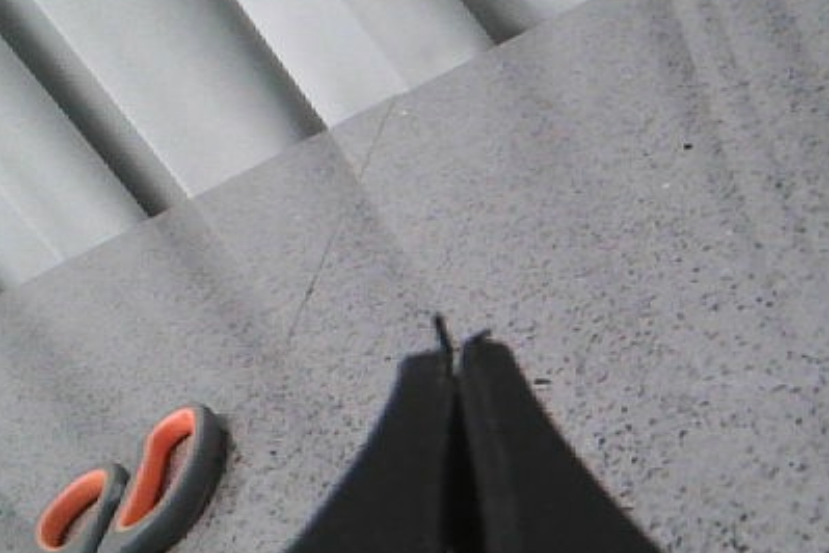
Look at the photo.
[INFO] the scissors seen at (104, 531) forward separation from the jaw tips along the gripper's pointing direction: 185 mm
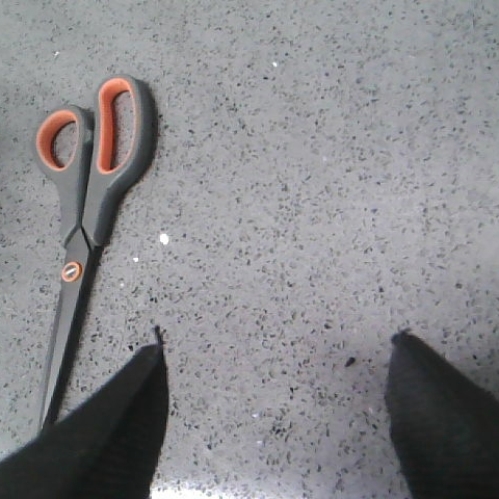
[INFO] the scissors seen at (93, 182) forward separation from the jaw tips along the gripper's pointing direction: 175 mm
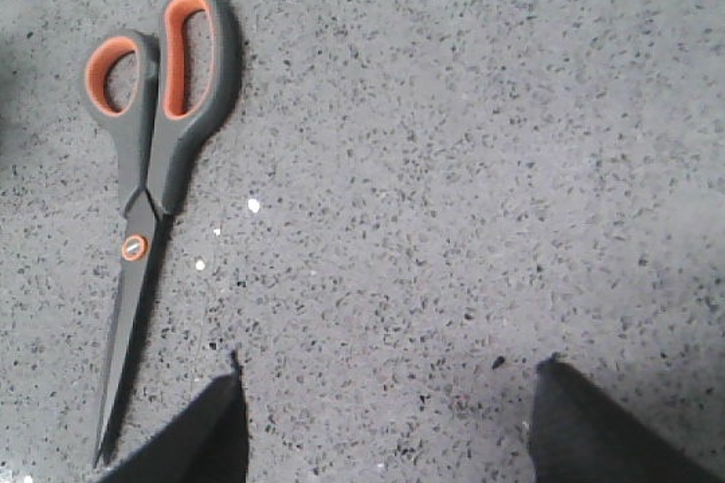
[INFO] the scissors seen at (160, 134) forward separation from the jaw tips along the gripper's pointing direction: 175 mm
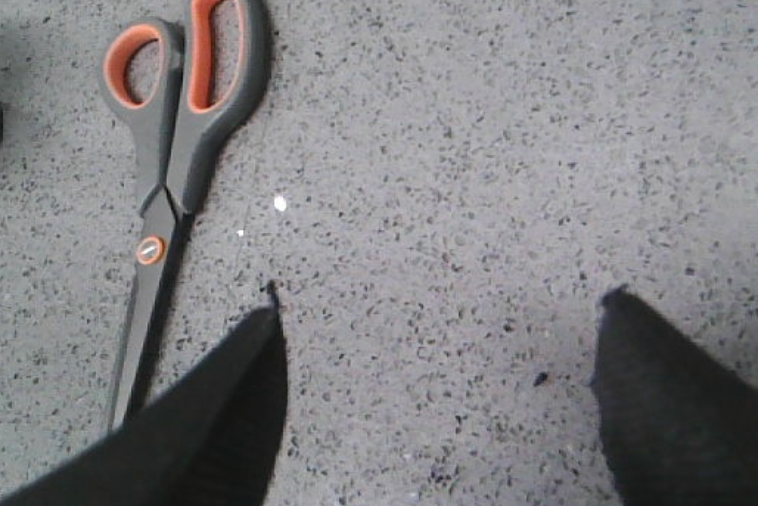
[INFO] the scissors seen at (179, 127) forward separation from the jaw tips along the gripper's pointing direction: 174 mm
